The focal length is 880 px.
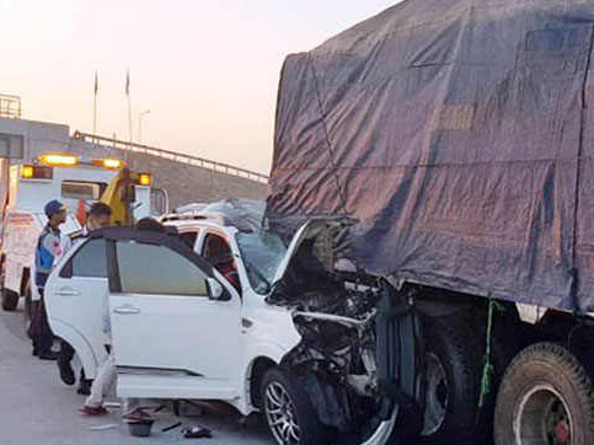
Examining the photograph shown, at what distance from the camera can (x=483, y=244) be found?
5.16 meters

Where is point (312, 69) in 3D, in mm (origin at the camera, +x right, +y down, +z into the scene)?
(131, -1253, 7184)

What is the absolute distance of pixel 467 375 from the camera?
5.84 metres

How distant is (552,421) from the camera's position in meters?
5.09

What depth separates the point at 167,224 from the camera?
8.45 meters

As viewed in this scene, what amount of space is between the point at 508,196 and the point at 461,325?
1334 millimetres

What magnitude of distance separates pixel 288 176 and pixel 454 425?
248cm

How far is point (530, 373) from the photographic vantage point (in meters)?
5.10

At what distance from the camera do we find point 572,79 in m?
4.70

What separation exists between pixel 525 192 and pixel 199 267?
290cm

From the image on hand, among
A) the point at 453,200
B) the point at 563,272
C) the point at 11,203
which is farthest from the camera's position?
the point at 11,203

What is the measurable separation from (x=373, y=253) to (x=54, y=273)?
3350 millimetres

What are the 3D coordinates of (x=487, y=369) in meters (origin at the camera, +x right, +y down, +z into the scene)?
(1.23, 0.95, 5.68)

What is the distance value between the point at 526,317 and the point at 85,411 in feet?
13.7

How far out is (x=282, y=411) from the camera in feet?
20.5

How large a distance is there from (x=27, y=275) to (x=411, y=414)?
8305mm

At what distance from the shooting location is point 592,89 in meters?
4.57

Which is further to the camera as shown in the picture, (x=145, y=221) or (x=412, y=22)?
(x=145, y=221)

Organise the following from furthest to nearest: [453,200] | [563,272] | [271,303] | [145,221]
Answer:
[145,221] > [271,303] > [453,200] > [563,272]

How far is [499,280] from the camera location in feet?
16.4

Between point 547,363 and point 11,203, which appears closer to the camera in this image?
point 547,363

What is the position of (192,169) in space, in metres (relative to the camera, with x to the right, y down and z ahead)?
(-6.41, -3.28, 54.00)

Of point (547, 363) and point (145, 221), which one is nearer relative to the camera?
point (547, 363)
